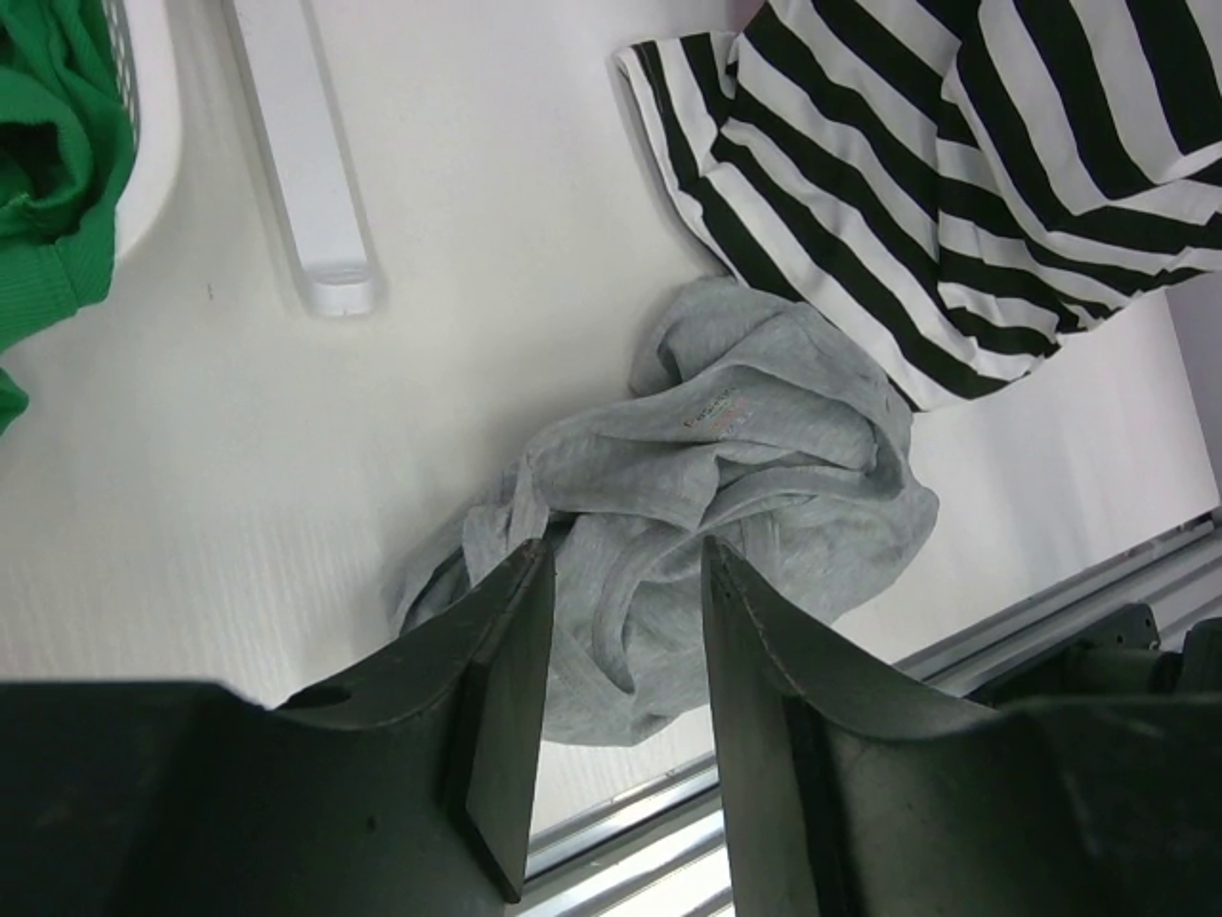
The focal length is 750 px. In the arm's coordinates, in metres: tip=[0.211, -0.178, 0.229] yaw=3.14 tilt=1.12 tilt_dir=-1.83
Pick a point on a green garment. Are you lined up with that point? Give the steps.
Green garment: pixel (65, 125)
Going straight down, the gripper lands at: (424, 581)
Error right in the image ≈ -0.127 m
Error up in the image ≈ 0.131 m
Image right, in the arm's axes = (cos(yaw), sin(yaw)) = (cos(3.14), sin(3.14)) = (-1.000, 0.002)
Image up, in the arm's axes = (-sin(yaw), cos(yaw)) = (-0.002, -1.000)
Move = error right × image right + error up × image up = -0.127 × (-1.000, 0.002) + 0.131 × (-0.002, -1.000) = (0.127, -0.131) m
New position = tip + move = (0.211, -0.178) + (0.127, -0.131) = (0.338, -0.309) m
Length of the move = √(0.127² + (-0.131)²) = 0.182 m
Lined up (within 0.02 m)? 0.182 ≥ 0.02, so no
